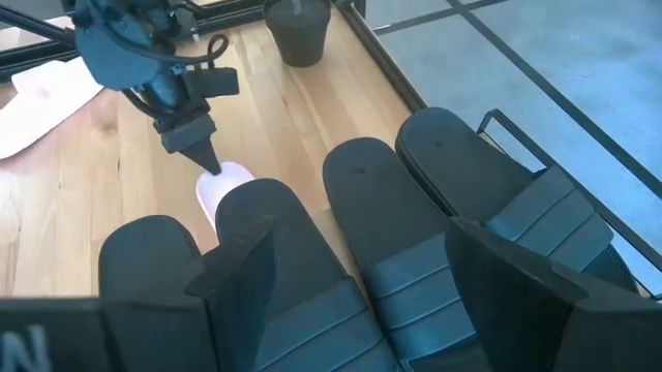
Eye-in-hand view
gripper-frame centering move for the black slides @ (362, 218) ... right: 1 centimeter, down: 7 centimeters
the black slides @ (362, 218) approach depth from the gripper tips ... 15 centimeters
